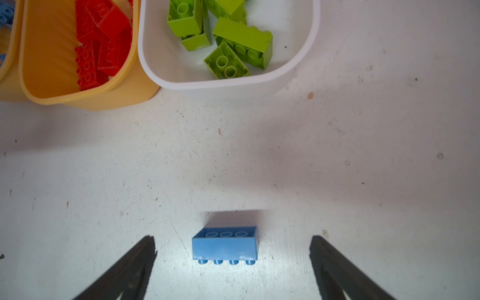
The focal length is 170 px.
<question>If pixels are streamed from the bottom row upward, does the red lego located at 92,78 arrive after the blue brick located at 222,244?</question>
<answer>yes</answer>
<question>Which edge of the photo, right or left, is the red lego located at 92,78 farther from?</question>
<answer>right</answer>
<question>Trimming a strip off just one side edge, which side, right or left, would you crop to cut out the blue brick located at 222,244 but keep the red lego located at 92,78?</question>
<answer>right</answer>
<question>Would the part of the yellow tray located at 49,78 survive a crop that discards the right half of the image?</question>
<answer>yes</answer>
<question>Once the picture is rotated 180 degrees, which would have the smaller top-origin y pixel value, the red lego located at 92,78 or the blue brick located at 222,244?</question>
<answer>the blue brick</answer>
